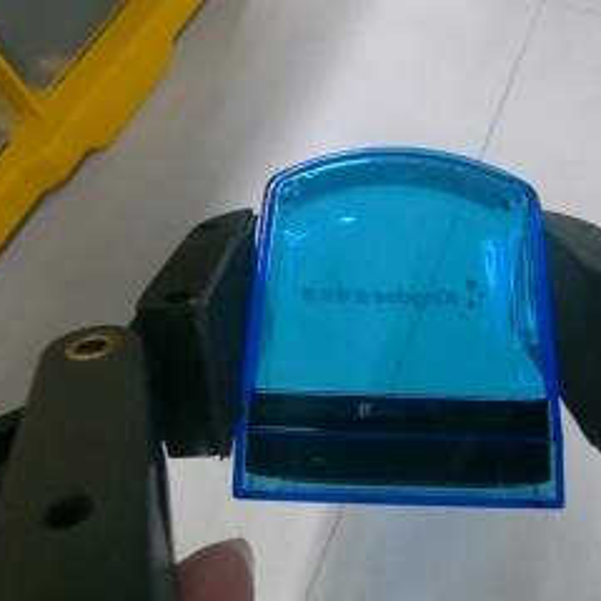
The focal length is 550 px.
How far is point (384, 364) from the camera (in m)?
0.091
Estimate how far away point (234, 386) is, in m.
0.089
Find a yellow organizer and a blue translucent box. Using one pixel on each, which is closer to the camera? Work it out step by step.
Yellow organizer: pixel (56, 103), depth ≈ 20.1 cm
Blue translucent box: pixel (401, 391), depth ≈ 9.0 cm
Compare the depths: 9.0 < 20.1
Closer to the camera: blue translucent box
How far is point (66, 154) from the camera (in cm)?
20.4
